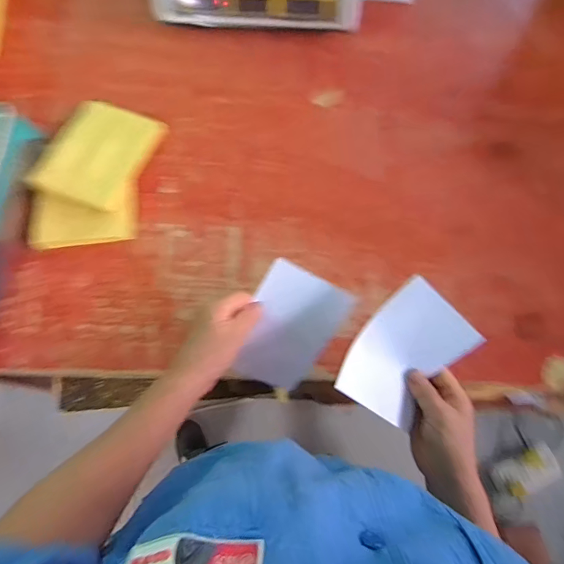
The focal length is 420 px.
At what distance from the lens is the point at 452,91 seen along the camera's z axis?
2.150 feet

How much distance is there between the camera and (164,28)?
714mm

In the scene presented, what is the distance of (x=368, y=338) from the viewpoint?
456 mm

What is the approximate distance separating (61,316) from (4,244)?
12.8 centimetres

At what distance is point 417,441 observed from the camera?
472 mm

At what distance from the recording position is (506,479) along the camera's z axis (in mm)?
1369

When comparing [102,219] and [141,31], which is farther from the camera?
[141,31]

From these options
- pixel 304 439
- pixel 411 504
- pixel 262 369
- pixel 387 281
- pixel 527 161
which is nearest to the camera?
pixel 411 504

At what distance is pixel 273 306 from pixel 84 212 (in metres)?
0.307

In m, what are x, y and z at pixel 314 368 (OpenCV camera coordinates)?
(0.040, 0.109, 0.527)

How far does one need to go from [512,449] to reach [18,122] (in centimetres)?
155.0

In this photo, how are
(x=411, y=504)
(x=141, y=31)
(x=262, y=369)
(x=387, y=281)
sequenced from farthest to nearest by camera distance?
1. (x=141, y=31)
2. (x=387, y=281)
3. (x=262, y=369)
4. (x=411, y=504)

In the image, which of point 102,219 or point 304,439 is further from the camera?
point 304,439

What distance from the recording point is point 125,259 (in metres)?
0.579

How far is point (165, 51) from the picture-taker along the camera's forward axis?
2.282 ft

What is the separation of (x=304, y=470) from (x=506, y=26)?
2.778ft

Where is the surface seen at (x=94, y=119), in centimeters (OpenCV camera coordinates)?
(-27.1, -23.4, 60.7)

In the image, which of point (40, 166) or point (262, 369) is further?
point (40, 166)

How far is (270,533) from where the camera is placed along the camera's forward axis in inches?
9.70

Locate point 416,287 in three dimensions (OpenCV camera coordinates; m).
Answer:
(0.142, 0.006, 0.444)

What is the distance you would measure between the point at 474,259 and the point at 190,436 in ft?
3.369

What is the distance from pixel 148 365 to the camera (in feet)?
1.740

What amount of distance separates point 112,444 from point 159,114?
1.638 ft
